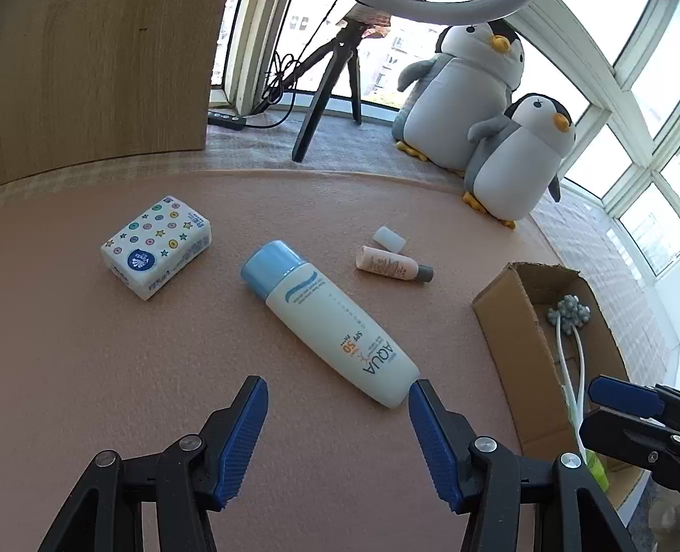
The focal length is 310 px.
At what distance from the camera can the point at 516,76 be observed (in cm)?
36.0

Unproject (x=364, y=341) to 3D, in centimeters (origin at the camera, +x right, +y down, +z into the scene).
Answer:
(1.7, 4.3, 19.9)

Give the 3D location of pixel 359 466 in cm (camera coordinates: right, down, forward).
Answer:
(1.3, 12.1, 16.9)

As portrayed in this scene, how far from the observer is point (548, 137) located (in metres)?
0.312

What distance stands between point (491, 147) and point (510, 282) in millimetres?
236

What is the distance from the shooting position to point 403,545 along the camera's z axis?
0.140 meters

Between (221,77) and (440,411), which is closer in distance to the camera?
(440,411)

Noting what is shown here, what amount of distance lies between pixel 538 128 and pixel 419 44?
0.841ft

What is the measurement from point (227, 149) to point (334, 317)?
25.7 cm

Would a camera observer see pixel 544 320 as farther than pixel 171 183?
Yes

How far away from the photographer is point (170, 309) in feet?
0.637

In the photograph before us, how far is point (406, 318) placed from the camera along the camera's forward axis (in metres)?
0.254

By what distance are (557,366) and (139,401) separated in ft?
1.302

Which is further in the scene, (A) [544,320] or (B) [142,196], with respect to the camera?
(A) [544,320]

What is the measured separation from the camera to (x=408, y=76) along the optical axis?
410 millimetres

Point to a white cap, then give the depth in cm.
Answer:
[389, 238], 29.4 cm

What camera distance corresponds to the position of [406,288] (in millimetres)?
276

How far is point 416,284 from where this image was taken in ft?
0.931
